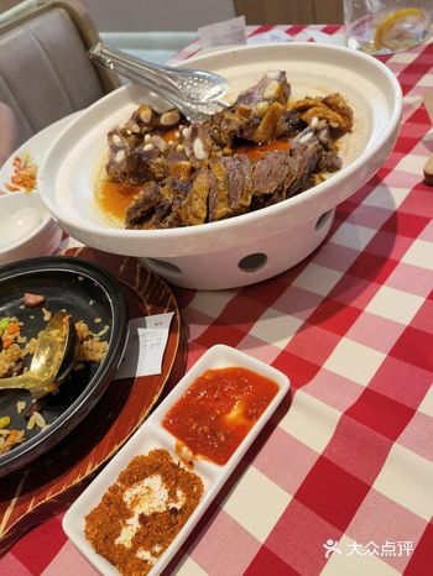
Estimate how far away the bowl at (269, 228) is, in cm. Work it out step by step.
Endpoints: (59, 224), (399, 84)
Real size ≈ 35.7 cm
Size in the image = √((399 − 59)² + (224 − 84)²) = 368 px
Focal length ≈ 450 px
Depth = focal length × real size ÷ size in the image = 450 × 35.7 ÷ 368 = 43.7 cm
